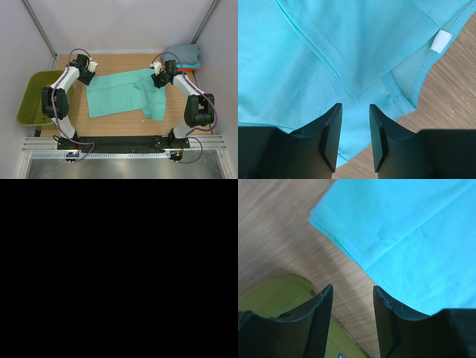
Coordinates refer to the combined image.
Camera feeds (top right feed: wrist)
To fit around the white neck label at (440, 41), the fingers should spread 2 centimetres.
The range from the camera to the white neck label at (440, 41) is 18 centimetres.
